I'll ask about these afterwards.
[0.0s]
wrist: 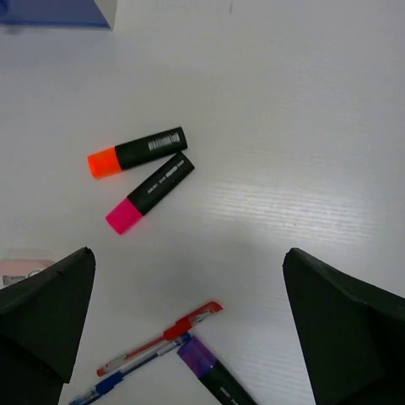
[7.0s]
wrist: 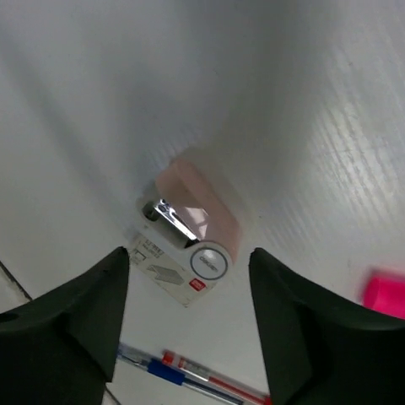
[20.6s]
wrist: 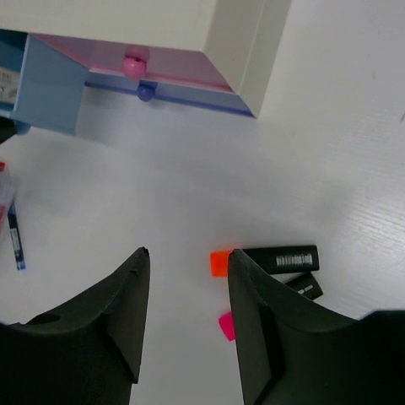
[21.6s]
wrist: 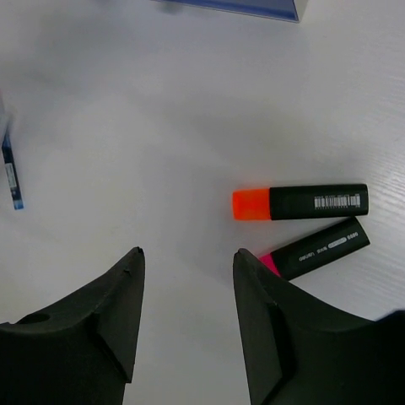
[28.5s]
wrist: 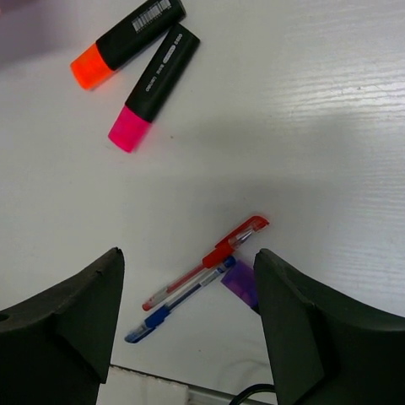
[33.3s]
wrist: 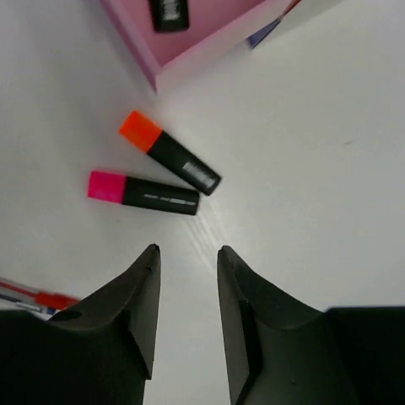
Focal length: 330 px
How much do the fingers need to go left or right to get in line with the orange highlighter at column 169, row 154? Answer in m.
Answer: It's 0.019 m left.
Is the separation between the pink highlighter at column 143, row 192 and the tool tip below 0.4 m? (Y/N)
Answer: Y
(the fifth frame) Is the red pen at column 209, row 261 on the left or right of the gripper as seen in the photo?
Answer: My answer: right.
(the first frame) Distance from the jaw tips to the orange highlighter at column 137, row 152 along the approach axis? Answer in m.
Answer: It's 0.184 m.
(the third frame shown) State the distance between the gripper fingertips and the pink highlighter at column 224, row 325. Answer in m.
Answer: Around 0.214 m, I'd say.
